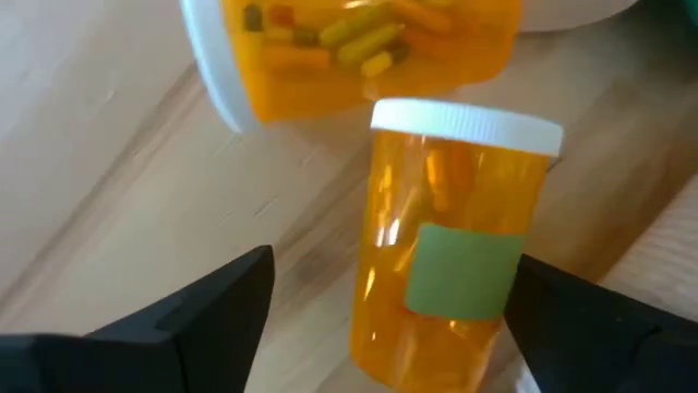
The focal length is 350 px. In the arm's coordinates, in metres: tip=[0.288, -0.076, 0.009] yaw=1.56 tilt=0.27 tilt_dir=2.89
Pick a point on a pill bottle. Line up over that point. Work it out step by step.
Pill bottle: at (464, 156)
Where the gripper would land: (384, 262)
Offset right in the image ≈ 0.011 m
Offset up in the image ≈ 0.031 m
Image right, in the arm's axes = (cos(yaw), sin(yaw)) = (cos(1.56), sin(1.56)) = (0.011, 1.000)
Image up, in the arm's axes = (-sin(yaw), cos(yaw)) = (-1.000, 0.011)
Move = offset right × image right + offset up × image up = 0.011 × (0.011, 1.000) + 0.031 × (-1.000, 0.011) = (-0.031, 0.011) m
New position = tip + move = (0.288, -0.076) + (-0.031, 0.011) = (0.257, -0.065) m
Distance to move = √((-0.031)² + 0.011²) = 0.033 m
Already lined up (within 0.02 m)? 0.033 ≥ 0.02, so no
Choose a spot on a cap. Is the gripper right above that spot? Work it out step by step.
Cap: at (437, 119)
Where the gripper would land: (384, 262)
Offset right in the image ≈ 0.006 m
Offset up in the image ≈ 0.039 m
Image right, in the arm's axes = (cos(yaw), sin(yaw)) = (cos(1.56), sin(1.56)) = (0.011, 1.000)
Image up, in the arm's axes = (-sin(yaw), cos(yaw)) = (-1.000, 0.011)
Move = offset right × image right + offset up × image up = 0.006 × (0.011, 1.000) + 0.039 × (-1.000, 0.011) = (-0.039, 0.006) m
New position = tip + move = (0.288, -0.076) + (-0.039, 0.006) = (0.249, -0.070) m
Distance to move = √((-0.039)² + 0.006²) = 0.039 m
Lined up (within 0.02 m)? 0.039 ≥ 0.02, so no
